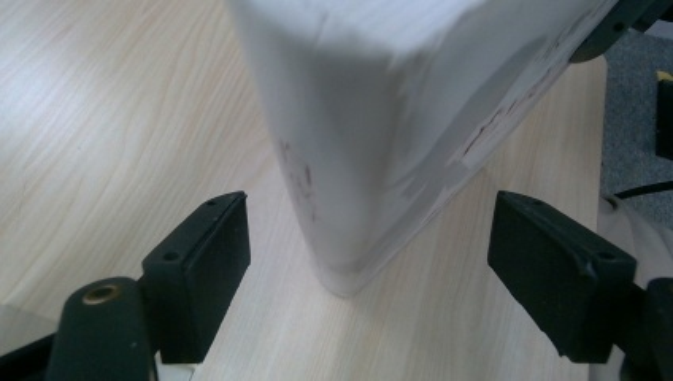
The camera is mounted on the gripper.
- Compared with the spot at pixel (26, 197), is the spot at pixel (27, 89) closer to the camera?
(A) Yes (B) No
- B
- Tell me the distance between the spot at pixel (572, 86) and the spot at pixel (91, 196).
(A) 40.8 cm (B) 21.7 cm
- A
- What is the distance between the camera and the spot at pixel (76, 173)?
(A) 39.8 cm (B) 26.4 cm
- B
- Check whether the distance from the camera to the spot at pixel (572, 86) is below 20 cm.
(A) Yes (B) No
- B
